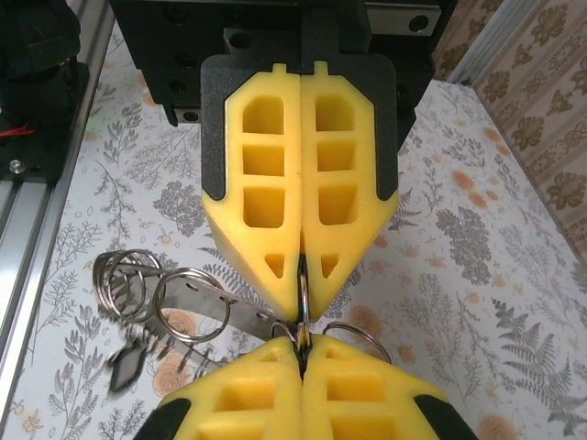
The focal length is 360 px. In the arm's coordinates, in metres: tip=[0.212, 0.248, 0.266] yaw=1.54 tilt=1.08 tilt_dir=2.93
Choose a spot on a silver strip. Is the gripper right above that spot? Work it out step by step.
Silver strip: pixel (27, 240)
Where the gripper would land: (204, 436)
Error right in the image ≈ -0.185 m
Error up in the image ≈ 0.159 m
Image right, in the arm's axes = (cos(yaw), sin(yaw)) = (cos(1.54), sin(1.54)) = (0.031, 1.000)
Image up, in the arm's axes = (-sin(yaw), cos(yaw)) = (-1.000, 0.031)
Move = error right × image right + error up × image up = -0.185 × (0.031, 1.000) + 0.159 × (-1.000, 0.031) = (-0.165, -0.180) m
New position = tip + move = (0.212, 0.248) + (-0.165, -0.180) = (0.047, 0.068) m
Distance to move = √((-0.165)² + (-0.180)²) = 0.244 m
Lined up (within 0.02 m)? 0.244 ≥ 0.02, so no
